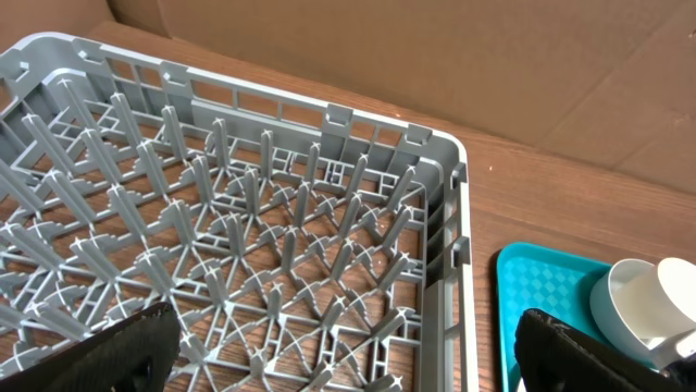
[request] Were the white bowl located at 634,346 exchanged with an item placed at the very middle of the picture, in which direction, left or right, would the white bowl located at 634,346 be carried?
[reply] left
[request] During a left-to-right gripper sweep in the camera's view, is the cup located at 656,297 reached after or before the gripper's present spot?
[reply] after
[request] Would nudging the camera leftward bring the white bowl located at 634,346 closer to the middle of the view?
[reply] no
